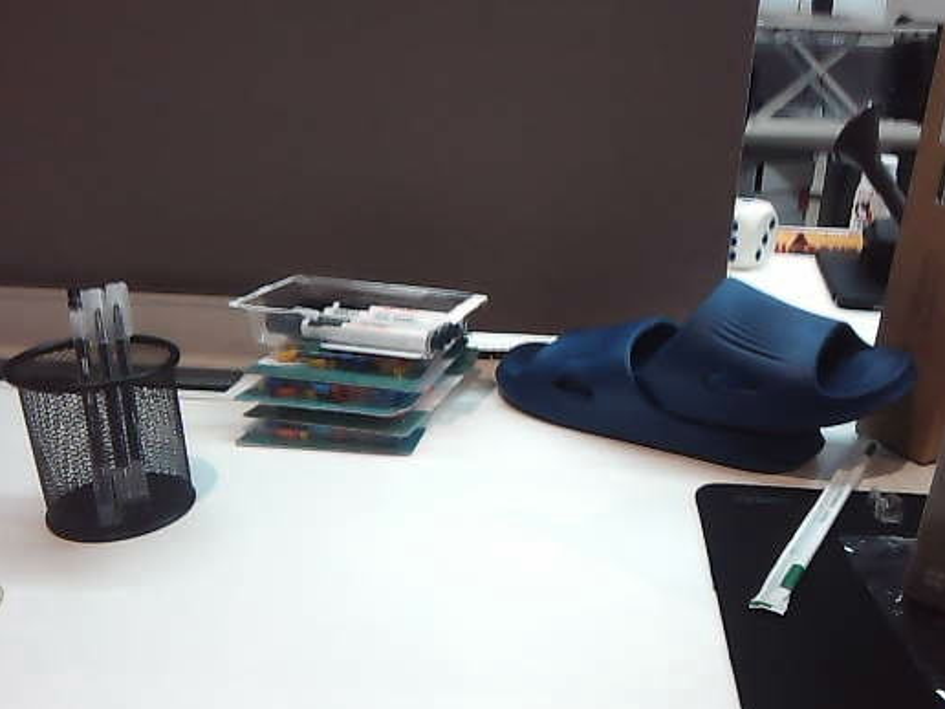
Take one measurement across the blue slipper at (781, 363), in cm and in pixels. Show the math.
Actual span ≈ 9.6 cm
Opposite edges: (755, 430), (802, 311)
Span in the image = √((802 - 755)² + (430 - 311)²) = 128 px
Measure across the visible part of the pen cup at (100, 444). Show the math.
Actual span ≈ 9.6 cm
Opposite edges: (93, 378), (111, 538)
Span in the image = √((111 - 93)² + (538 - 378)²) = 161 px
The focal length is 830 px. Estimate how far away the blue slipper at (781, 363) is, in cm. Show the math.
Distance from the camera = focal length · actual span / span in the image = 830 · 9.6 / 128 = 62.2 cm
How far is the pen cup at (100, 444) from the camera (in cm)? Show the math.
Distance from the camera = focal length · actual span / span in the image = 830 · 9.6 / 161 = 49.5 cm
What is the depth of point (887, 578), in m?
0.467
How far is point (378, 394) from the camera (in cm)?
61.6
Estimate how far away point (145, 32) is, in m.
0.701
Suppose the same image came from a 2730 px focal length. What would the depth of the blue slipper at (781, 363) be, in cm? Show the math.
Distance from the camera = focal length · actual span / span in the image = 2730 · 9.6 / 128 = 204.8 cm
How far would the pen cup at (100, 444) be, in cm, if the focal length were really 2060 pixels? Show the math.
Distance from the camera = focal length · actual span / span in the image = 2060 · 9.6 / 161 = 122.8 cm
